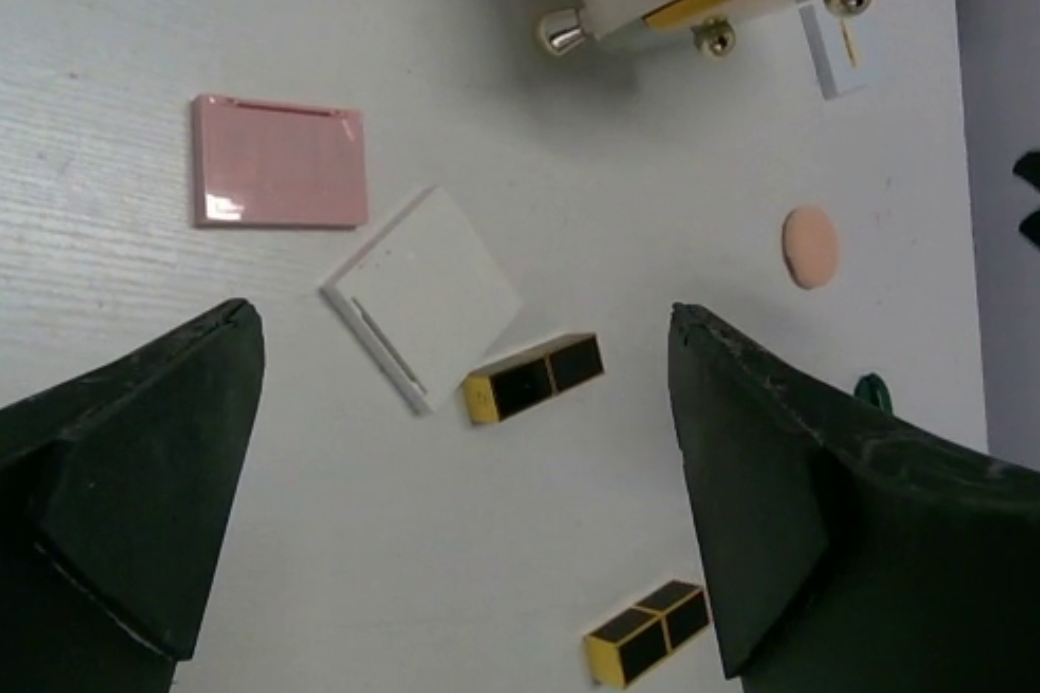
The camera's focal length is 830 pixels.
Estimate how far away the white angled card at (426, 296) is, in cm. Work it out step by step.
Physical span ≈ 7.7 cm
Edge pixels: (378, 236), (479, 361)
Span in pixels = √((479 − 378)² + (361 − 236)²) = 161 px
Depth = focal length × physical span / span in pixels = 830 × 7.7 / 161 = 39.7 cm
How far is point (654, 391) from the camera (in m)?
0.481
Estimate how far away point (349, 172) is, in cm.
36.7
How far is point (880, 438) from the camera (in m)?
0.085
